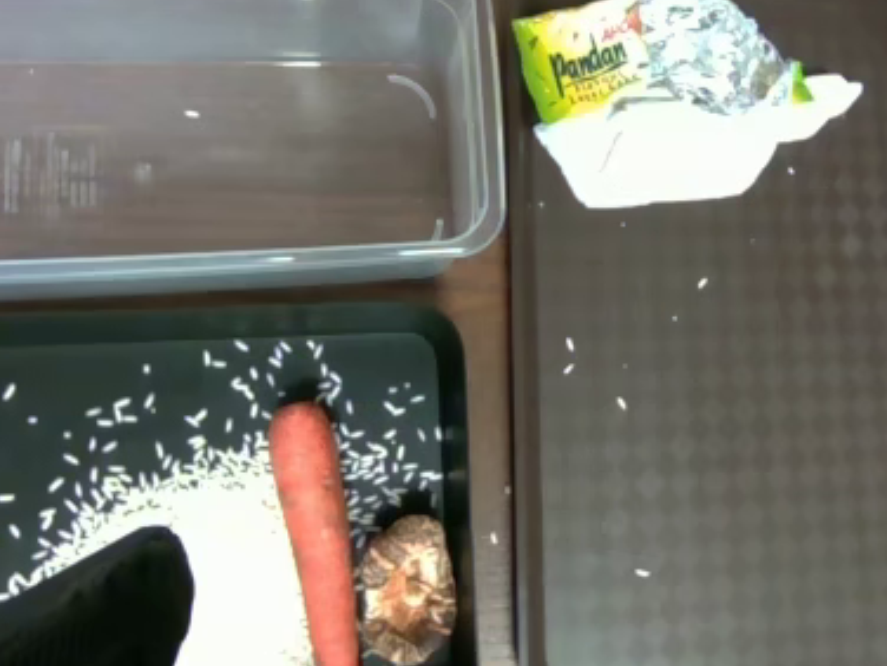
Please estimate the fingertips' distance from the carrot seen at (303, 447). Use a full sentence.
=> The distance from the fingertips to the carrot seen at (303, 447) is 0.261 meters.
What lateral offset do the fingertips have to make up to be aligned with the black tray seen at (392, 343)? Use a full sentence.
=> I need to move sideways to line up with the black tray seen at (392, 343), and the move is 0.077 meters left.
After going 0.56 meters forward, am I still short of the black tray seen at (392, 343)?
=> No
